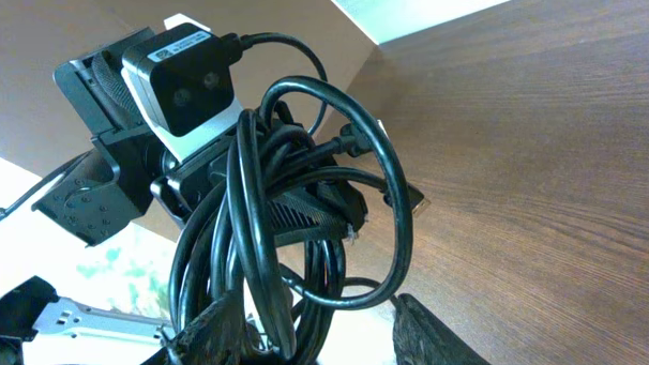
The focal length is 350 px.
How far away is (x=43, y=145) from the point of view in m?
0.819

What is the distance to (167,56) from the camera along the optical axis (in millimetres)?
158

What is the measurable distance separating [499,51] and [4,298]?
2.547 ft

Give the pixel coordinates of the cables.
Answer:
(260,203)

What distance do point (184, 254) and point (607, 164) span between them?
1.367ft

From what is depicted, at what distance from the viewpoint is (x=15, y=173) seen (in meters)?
0.805

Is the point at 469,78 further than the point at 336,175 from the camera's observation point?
Yes

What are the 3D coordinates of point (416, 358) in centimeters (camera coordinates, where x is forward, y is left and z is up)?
(7.5, -2.0, -3.8)

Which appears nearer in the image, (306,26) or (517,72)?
(517,72)

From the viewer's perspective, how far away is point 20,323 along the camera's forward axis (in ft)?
1.235

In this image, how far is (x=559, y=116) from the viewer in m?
0.439

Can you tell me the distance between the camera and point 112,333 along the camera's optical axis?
0.409 meters

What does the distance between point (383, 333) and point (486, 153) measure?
0.290 metres

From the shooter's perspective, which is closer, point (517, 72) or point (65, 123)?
point (517, 72)

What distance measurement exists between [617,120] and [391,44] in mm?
710

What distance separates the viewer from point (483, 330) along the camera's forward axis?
1.209 ft

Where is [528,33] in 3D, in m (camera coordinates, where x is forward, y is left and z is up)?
(0.569, -0.336, 0.245)

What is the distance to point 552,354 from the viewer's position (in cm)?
31.0
